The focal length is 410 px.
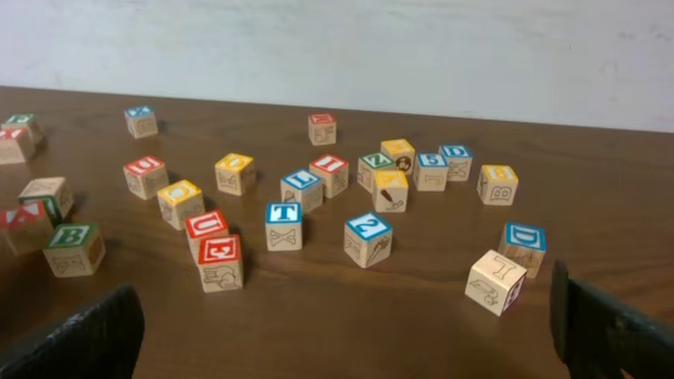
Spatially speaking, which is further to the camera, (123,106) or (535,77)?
(123,106)

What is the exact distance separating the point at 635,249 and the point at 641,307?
0.248 ft

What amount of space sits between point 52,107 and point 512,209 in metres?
0.651

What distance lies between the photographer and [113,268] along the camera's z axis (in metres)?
0.338

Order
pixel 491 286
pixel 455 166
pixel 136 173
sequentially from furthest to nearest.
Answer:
pixel 455 166, pixel 136 173, pixel 491 286

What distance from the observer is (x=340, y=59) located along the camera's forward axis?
1.904ft

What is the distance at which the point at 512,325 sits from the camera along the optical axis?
297 mm

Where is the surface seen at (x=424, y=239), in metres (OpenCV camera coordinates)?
(0.080, 0.046, 0.374)

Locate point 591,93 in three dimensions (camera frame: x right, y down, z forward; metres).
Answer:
(0.360, -0.135, 0.561)

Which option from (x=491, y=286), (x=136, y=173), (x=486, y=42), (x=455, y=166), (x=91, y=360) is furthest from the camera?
(x=486, y=42)

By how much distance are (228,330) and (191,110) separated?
40.8 centimetres

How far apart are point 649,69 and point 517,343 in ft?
1.549

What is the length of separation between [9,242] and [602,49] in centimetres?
69.3

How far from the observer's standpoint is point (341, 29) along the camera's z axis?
0.557 m

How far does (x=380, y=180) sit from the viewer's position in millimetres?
399

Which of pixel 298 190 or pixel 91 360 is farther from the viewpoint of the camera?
pixel 298 190

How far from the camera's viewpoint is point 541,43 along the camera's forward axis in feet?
1.751

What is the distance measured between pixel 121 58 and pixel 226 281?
0.480 metres

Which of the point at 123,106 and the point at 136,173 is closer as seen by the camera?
the point at 136,173

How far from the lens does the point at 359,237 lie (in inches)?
13.04

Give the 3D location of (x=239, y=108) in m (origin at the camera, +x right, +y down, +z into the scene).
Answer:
(-0.147, -0.122, 0.615)

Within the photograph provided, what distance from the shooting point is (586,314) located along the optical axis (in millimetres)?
84

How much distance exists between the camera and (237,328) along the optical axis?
11.52 inches
